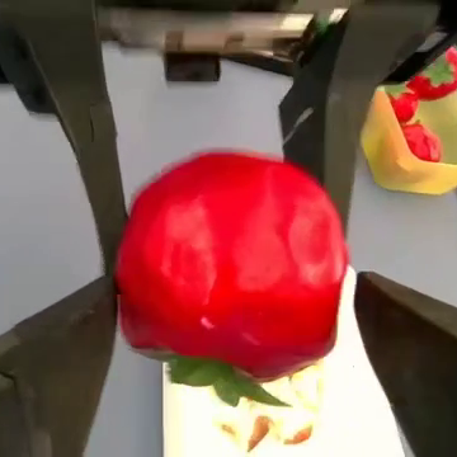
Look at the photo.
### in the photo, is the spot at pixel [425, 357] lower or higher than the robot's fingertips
lower

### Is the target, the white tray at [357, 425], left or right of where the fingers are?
right

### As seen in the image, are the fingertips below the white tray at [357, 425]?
no

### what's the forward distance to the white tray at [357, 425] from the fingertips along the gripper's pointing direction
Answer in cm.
14.5

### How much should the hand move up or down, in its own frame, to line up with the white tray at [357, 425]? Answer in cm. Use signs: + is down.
19.7

